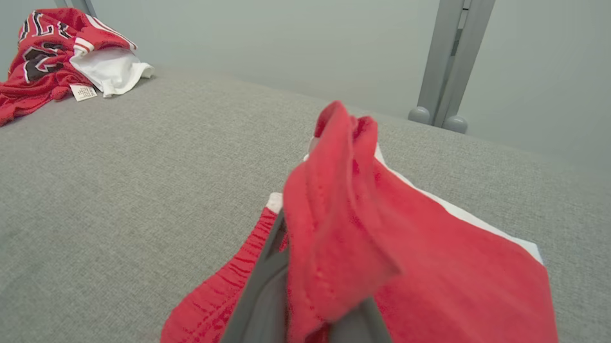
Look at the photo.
Input: Camera distance of the jersey near (50, 59)? Report lengths in inches.
Output: Around 16.3 inches.
Input: Could you figure out which of pixel (5, 48) and pixel (64, 65) is farther away?
Output: That would be pixel (5, 48).
Input: does pixel (518, 36) exceed 10 inches in distance from the camera
(yes/no)
Output: yes
Input: Depth estimate for pixel (133, 22), please. Report lengths in inches.
Output: Its depth is about 34.8 inches.
Input: Can you estimate how far the jersey near (50, 59) is from pixel (171, 285)? Report lengths in inches.
Output: roughly 16.1 inches
